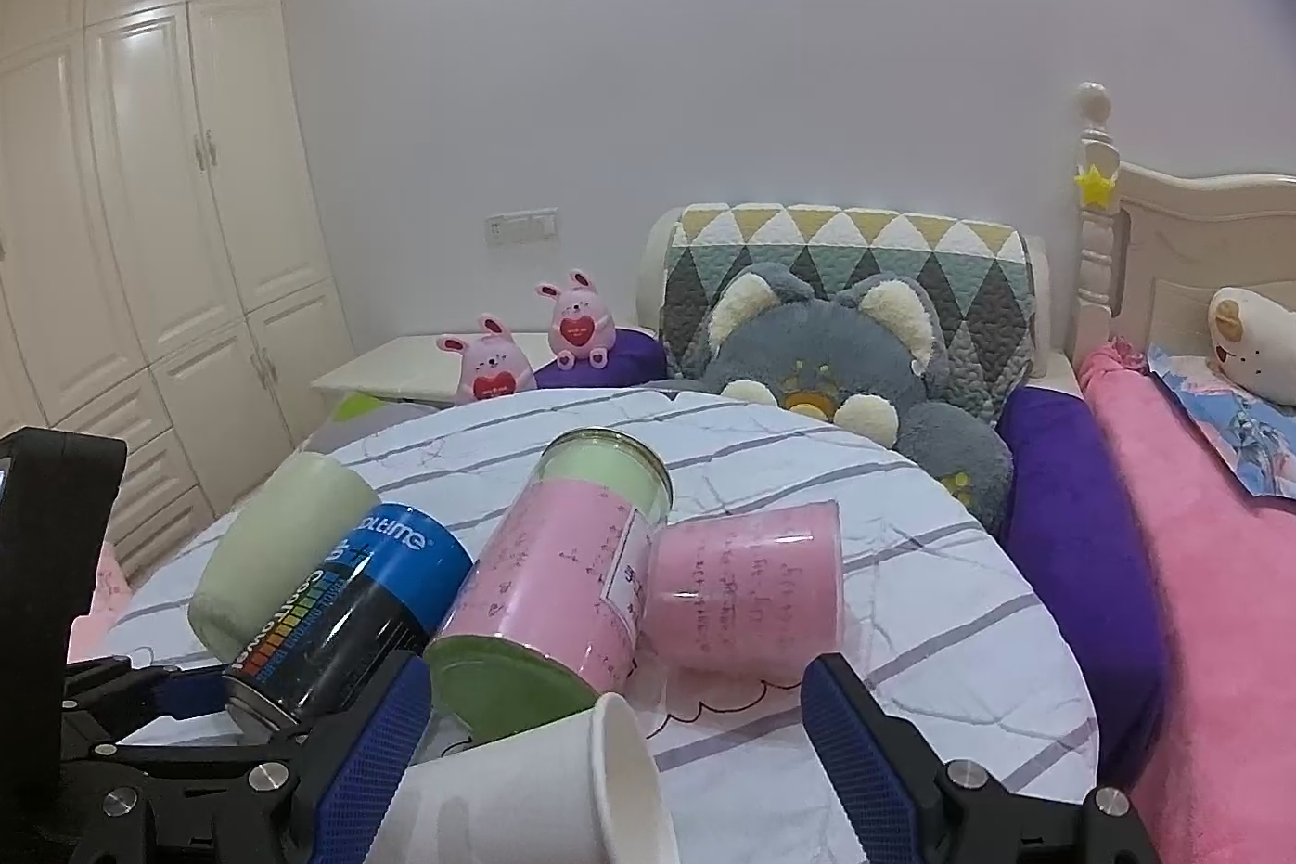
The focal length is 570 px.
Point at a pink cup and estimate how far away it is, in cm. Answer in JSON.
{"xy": [743, 594], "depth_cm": 18.8}
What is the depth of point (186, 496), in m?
1.53
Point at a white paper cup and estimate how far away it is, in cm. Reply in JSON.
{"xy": [537, 841], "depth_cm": 10.7}
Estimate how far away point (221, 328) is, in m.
1.52
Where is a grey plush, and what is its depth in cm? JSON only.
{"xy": [810, 346], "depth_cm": 78.4}
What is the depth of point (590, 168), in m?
1.15
